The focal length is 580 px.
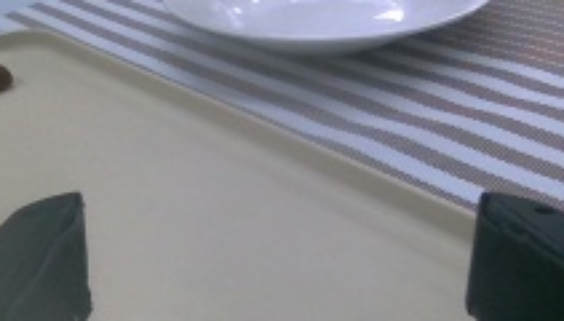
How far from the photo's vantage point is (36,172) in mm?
264

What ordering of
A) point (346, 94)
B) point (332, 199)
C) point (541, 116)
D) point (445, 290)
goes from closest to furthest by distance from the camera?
point (445, 290) < point (332, 199) < point (541, 116) < point (346, 94)

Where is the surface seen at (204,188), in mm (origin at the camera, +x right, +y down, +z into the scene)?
(-34, 12, 249)

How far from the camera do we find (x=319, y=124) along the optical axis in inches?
11.54

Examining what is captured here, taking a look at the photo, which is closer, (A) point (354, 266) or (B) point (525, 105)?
(A) point (354, 266)

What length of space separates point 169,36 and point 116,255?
0.696 feet

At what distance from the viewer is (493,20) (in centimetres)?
38.5

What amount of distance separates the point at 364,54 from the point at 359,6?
6.1cm

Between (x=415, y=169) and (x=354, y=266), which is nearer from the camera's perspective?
(x=354, y=266)

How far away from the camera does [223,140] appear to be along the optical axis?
27.8 centimetres

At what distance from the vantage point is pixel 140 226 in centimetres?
23.1

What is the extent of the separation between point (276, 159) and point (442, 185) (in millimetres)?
71

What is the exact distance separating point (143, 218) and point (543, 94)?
209mm

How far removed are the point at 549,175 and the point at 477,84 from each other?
82 millimetres

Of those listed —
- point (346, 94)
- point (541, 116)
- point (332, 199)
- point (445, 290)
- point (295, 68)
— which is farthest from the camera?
point (295, 68)

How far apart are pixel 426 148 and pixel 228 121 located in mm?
92

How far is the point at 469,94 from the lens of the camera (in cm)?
31.0

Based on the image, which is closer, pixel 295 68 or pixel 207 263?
pixel 207 263

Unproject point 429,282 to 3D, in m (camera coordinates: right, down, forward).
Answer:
(0.050, 0.042, 0.201)

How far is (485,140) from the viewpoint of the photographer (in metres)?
0.276

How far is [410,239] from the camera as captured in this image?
21.9 cm

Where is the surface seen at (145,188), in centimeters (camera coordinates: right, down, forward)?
(-6.0, 1.2, 25.0)

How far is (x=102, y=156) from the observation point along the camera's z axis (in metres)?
0.272
